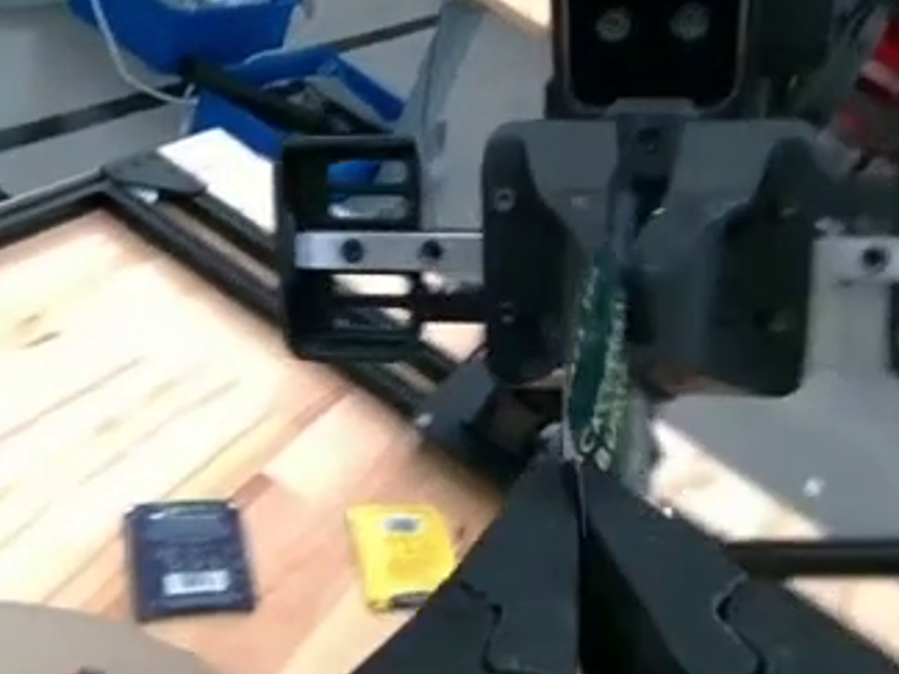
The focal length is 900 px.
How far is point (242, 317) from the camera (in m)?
0.678
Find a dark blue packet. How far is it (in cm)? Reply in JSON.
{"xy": [184, 533], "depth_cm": 51.6}
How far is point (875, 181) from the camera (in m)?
0.206
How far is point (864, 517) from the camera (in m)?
2.446
